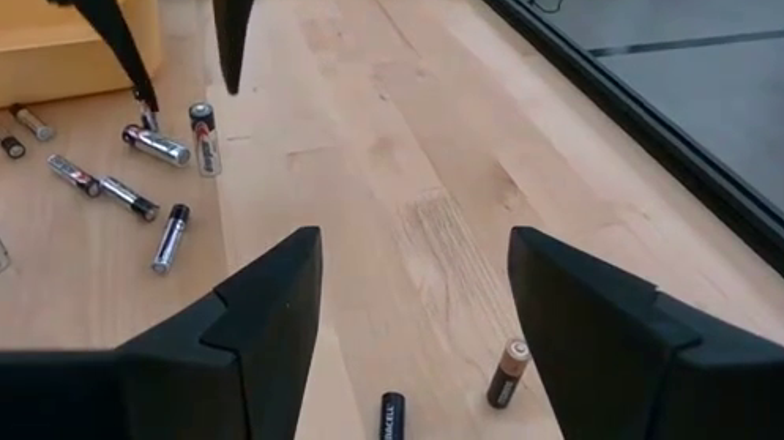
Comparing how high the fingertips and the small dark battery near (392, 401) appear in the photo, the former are higher.
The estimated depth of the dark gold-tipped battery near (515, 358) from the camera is 209 millimetres.
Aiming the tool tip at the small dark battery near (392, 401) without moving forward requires 1 millimetre to the left and 122 millimetres down.
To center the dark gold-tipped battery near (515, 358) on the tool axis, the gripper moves 49 millimetres to the right and 95 millimetres down.
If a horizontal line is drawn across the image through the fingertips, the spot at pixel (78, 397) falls below it.
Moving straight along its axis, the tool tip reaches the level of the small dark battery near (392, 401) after 75 millimetres.
